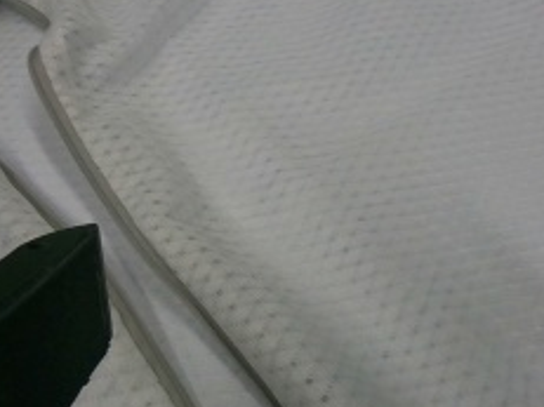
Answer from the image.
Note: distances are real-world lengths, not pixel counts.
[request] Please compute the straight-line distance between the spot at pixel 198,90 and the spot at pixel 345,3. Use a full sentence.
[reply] The segment joining the spot at pixel 198,90 and the spot at pixel 345,3 has a length of 8.1 cm.
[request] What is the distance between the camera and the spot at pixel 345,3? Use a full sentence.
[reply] The camera's distance to the spot at pixel 345,3 comes out to 23.7 cm.
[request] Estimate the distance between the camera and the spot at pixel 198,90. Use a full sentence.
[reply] The camera sees the spot at pixel 198,90 at a depth of 21.8 cm.
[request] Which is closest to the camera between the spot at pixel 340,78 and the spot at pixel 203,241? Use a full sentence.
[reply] Looking at the spot at pixel 340,78 and the spot at pixel 203,241, what sits nearer the lens is the spot at pixel 203,241.
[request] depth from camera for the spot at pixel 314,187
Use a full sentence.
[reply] The camera's distance to the spot at pixel 314,187 comes out to 18.8 cm.
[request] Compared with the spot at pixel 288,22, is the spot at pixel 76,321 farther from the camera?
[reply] No
